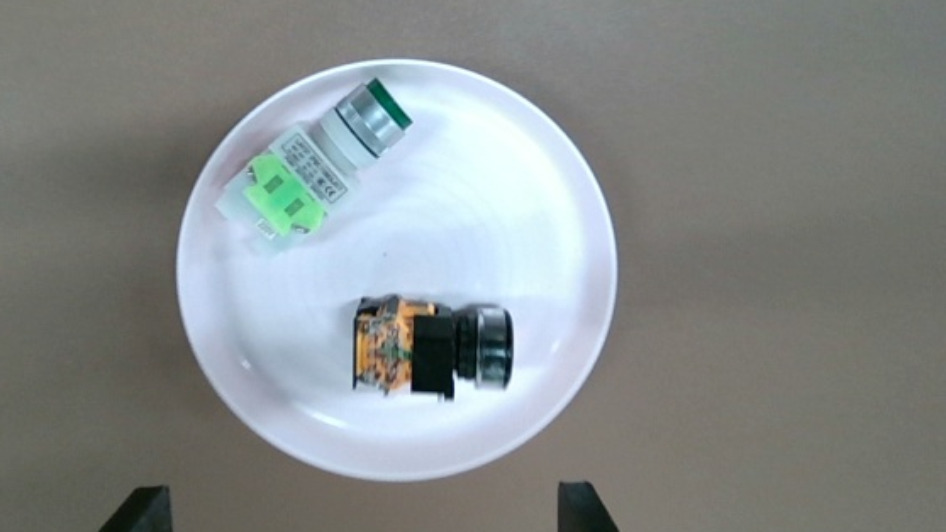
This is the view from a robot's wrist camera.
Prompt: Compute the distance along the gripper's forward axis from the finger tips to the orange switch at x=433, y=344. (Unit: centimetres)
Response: 11cm.

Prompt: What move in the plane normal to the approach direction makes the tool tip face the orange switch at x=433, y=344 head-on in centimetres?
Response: 2cm to the right, 1cm up.

